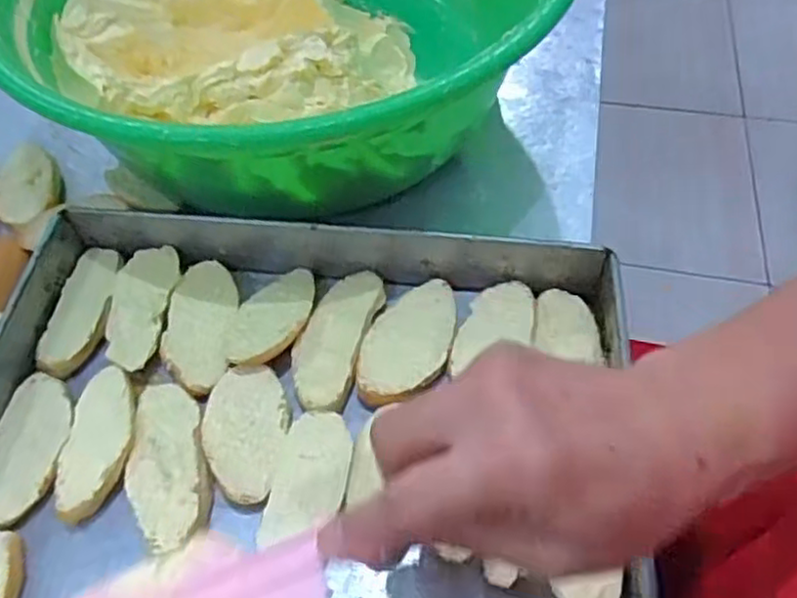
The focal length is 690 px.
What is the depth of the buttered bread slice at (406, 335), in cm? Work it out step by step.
Endpoints: (357, 394), (456, 305)
Actual span ~ 8.2 cm
Span in pixels = sqrt((456 - 357)**2 + (394 - 305)**2) = 133 px
Distance = focal length * actual span / span in pixels = 690 * 8.2 / 133 = 42.5 cm
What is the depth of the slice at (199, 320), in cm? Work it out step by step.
Endpoints: (213, 260), (188, 391)
Actual span ~ 8.4 cm
Span in pixels = sqrt((213 - 188)**2 + (391 - 260)**2) = 133 px
Distance = focal length * actual span / span in pixels = 690 * 8.4 / 133 = 43.6 cm
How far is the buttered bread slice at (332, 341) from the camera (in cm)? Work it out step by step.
Endpoints: (362, 271), (306, 411)
Actual span ~ 9.3 cm
Span in pixels = sqrt((362 - 306)**2 + (411 - 271)**2) = 151 px
Distance = focal length * actual span / span in pixels = 690 * 9.3 / 151 = 42.5 cm
